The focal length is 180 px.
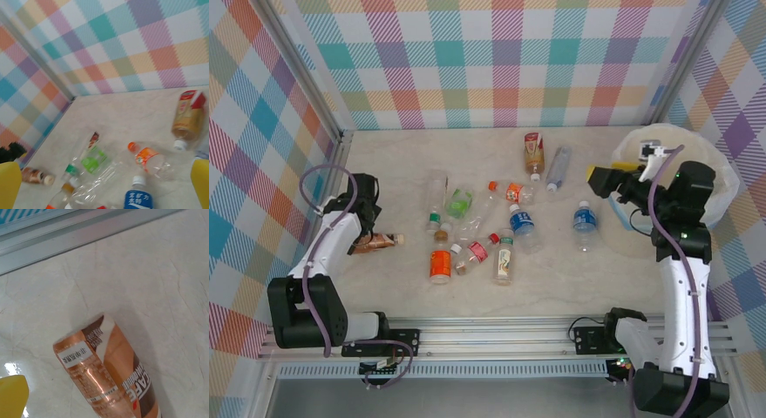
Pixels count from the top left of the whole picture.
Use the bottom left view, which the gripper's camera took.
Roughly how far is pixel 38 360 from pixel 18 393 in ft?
0.38

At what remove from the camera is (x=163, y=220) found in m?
0.22

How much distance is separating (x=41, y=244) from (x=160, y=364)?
0.20 meters

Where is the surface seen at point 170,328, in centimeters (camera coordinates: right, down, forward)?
(7.6, 1.7, 20.5)

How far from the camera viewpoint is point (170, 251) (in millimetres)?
217

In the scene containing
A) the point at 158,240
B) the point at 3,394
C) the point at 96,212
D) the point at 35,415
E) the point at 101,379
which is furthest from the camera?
the point at 96,212

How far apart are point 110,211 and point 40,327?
174 mm

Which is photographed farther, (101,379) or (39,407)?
(39,407)

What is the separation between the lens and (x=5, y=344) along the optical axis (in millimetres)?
200

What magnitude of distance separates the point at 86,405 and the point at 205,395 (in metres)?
0.13

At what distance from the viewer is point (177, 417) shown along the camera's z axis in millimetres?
192

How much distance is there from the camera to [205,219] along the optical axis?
0.734 ft

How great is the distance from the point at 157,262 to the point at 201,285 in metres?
0.06

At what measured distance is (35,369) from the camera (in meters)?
0.20

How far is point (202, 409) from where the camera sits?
194 mm

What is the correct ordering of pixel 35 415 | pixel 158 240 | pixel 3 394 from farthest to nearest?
pixel 158 240 > pixel 35 415 > pixel 3 394

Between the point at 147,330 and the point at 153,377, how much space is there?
0.05 m

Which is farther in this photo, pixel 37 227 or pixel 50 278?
pixel 37 227

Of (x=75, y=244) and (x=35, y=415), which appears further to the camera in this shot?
(x=75, y=244)

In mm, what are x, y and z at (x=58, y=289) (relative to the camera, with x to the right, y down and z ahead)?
(-51, -26, 209)

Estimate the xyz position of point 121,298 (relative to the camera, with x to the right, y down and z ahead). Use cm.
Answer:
(1.9, -1.7, 20.9)

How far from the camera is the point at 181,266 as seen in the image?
0.704 ft

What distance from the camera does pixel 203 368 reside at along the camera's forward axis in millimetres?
200
